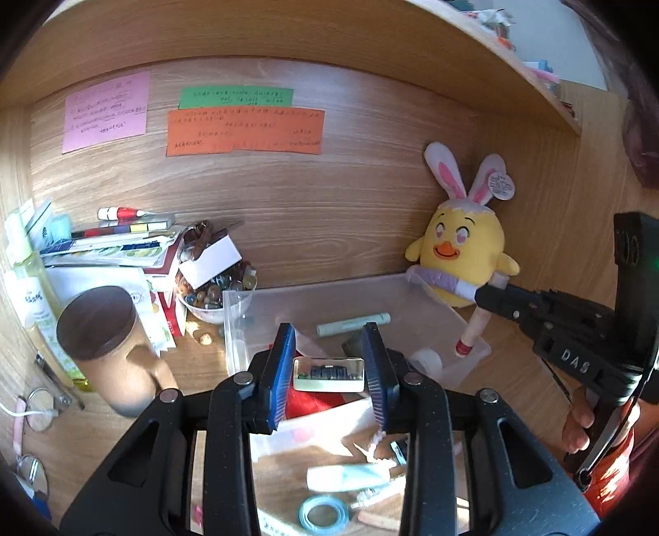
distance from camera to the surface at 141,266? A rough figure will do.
18 cm.
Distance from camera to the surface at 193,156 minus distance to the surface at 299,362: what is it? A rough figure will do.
15 cm.
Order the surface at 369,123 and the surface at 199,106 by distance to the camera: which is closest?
The surface at 199,106.
